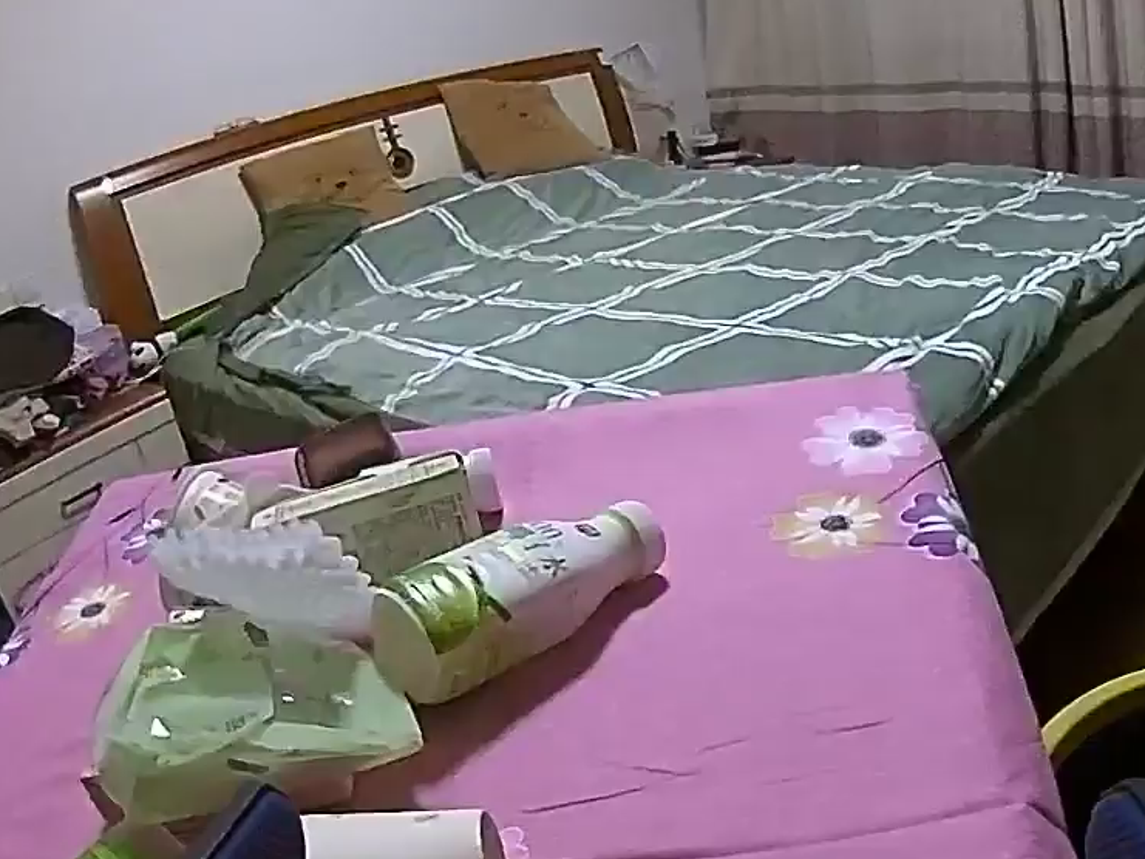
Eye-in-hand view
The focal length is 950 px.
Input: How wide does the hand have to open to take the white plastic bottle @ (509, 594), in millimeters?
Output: 57
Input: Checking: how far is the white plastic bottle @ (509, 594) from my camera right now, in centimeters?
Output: 40.9
